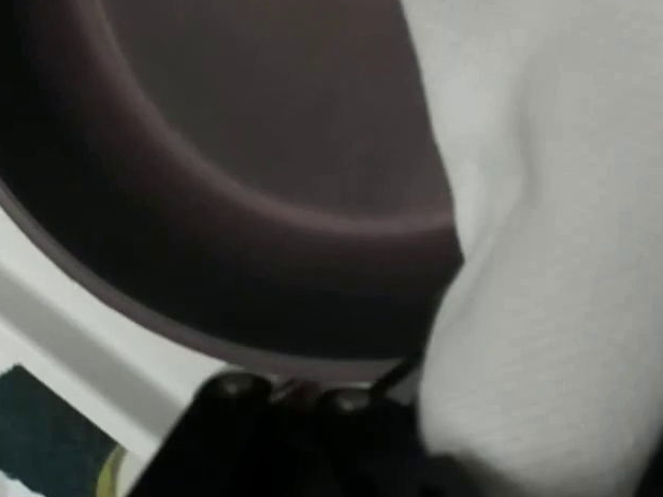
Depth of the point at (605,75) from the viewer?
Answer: 10.6 cm
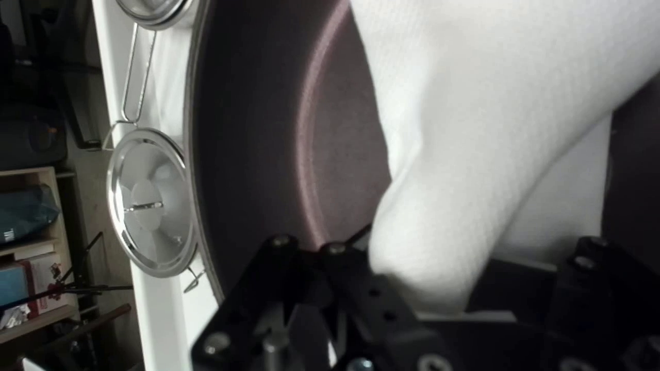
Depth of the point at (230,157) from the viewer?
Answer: 23.2 cm
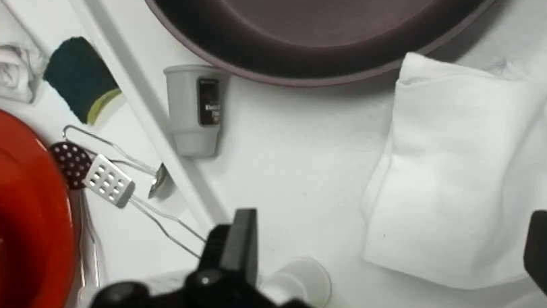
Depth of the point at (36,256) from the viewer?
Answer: 47.6 cm
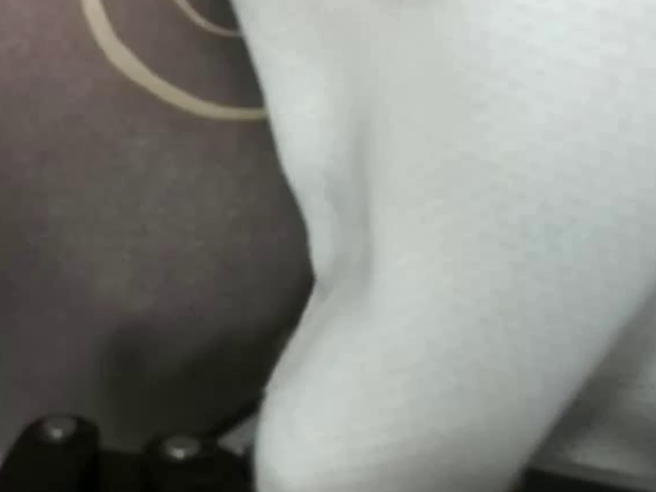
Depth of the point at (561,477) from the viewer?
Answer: 12.3 cm
